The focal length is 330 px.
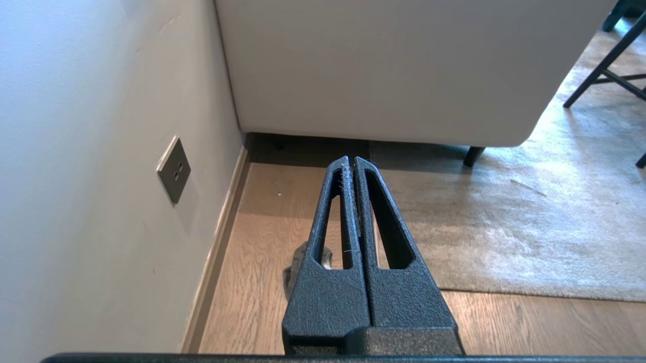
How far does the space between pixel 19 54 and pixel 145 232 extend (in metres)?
0.279

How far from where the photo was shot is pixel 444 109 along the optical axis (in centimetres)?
88.1

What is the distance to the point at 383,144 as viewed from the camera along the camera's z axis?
116.7 centimetres

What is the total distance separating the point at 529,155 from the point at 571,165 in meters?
0.139

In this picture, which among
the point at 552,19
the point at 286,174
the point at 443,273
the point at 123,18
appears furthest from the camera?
the point at 286,174

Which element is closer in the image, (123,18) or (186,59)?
(123,18)

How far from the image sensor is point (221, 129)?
81.8 cm

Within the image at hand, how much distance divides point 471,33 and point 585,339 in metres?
0.751

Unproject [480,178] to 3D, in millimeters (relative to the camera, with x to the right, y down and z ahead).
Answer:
(520, -30, 1081)

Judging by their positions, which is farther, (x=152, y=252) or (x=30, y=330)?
(x=152, y=252)

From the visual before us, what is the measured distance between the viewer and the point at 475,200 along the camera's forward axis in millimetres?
1017

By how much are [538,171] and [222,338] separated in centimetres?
110.5

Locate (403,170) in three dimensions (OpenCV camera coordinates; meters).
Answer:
(0.267, -0.055, 1.089)

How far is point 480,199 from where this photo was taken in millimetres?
1021

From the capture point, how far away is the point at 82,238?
0.355 metres

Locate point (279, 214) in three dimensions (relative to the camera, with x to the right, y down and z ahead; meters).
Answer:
(-0.124, 0.079, 0.959)

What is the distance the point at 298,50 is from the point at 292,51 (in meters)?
0.016

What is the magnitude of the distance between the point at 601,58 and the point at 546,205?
124.2cm

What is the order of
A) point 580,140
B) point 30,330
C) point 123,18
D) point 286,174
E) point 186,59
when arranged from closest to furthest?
point 30,330 < point 123,18 < point 186,59 < point 286,174 < point 580,140

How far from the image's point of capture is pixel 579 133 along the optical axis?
1.268 metres

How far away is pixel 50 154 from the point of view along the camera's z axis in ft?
1.013

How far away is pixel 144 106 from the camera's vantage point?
463mm
